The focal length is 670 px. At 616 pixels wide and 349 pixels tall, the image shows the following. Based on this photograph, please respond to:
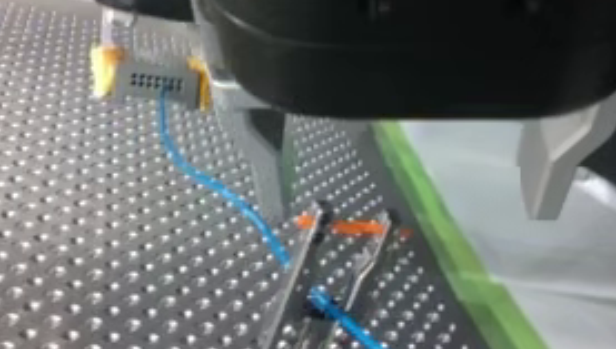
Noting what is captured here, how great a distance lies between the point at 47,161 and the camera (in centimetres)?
49.1

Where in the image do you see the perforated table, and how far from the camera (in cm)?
(14, 250), 40.4 cm

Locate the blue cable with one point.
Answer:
[214, 183]

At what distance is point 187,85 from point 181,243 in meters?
0.112

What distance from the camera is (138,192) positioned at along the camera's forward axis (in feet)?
1.609

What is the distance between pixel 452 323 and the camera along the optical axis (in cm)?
46.3

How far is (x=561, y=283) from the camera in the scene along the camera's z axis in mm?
558

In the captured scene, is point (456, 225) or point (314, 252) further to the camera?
point (456, 225)

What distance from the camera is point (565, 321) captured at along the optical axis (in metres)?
0.508

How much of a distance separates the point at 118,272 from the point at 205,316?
5.9 cm

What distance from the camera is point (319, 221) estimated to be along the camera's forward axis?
0.688 feet

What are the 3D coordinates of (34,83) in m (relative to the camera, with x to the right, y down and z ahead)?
(-0.226, -0.076, 0.582)

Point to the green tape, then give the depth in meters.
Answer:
(470, 272), 0.528 meters

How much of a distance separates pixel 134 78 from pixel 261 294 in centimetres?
15.2

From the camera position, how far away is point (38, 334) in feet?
1.163

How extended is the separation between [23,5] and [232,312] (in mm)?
473

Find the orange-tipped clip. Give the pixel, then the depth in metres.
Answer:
(303, 267), 0.219 metres

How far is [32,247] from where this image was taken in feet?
1.341

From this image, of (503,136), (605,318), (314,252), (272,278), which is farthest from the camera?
(503,136)

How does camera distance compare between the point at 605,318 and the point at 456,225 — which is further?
the point at 456,225

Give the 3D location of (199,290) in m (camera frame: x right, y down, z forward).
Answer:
(-0.066, 0.070, 0.418)
